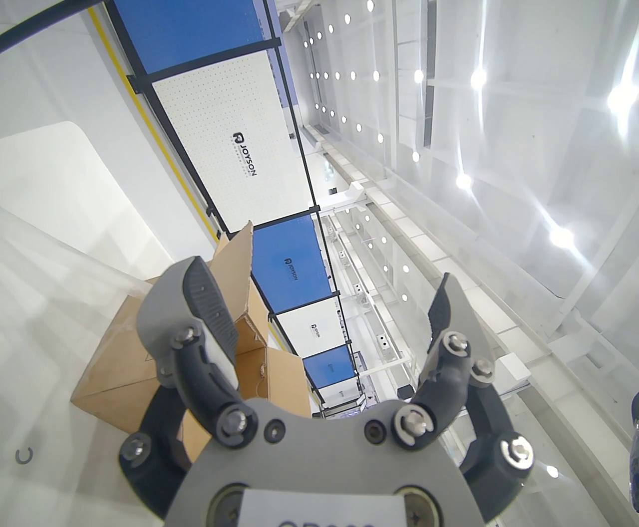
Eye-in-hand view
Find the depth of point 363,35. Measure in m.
5.841 m.
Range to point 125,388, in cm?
28.2 cm.
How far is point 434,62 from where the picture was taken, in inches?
178.1 in.
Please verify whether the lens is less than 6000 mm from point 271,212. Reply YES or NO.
YES.
